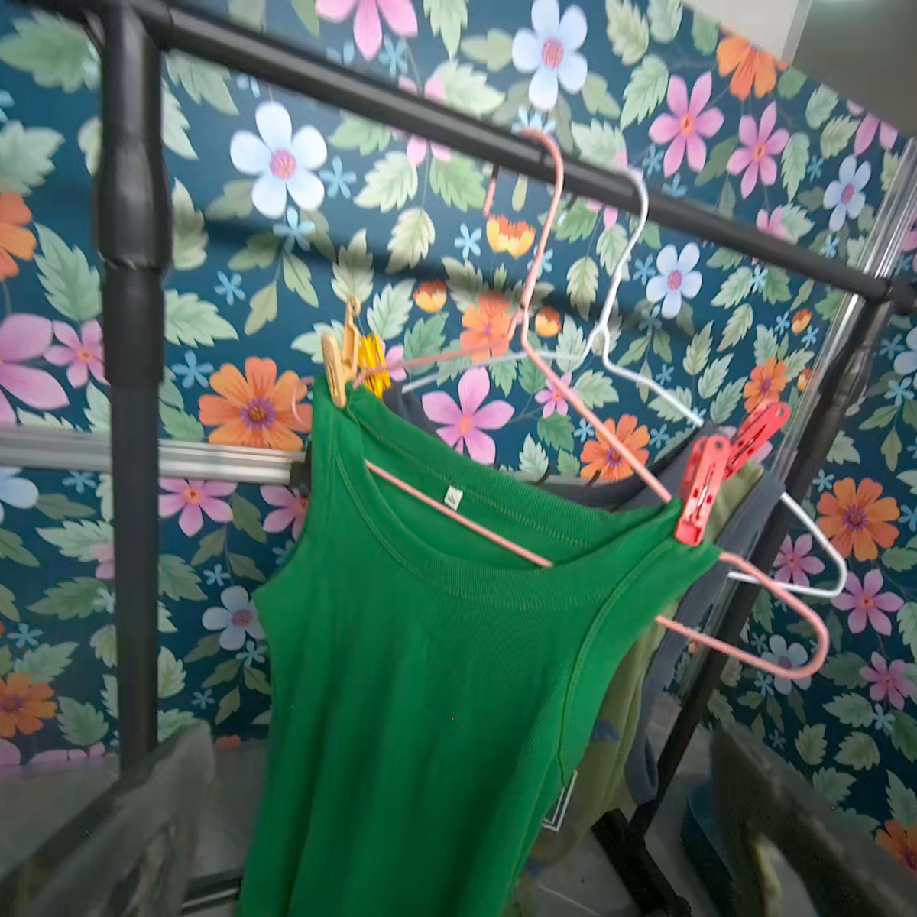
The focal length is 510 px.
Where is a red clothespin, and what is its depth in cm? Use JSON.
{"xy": [704, 475], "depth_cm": 26.8}
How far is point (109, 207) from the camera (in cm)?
22.3
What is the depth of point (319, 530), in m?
0.41
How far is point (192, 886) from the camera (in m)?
0.52
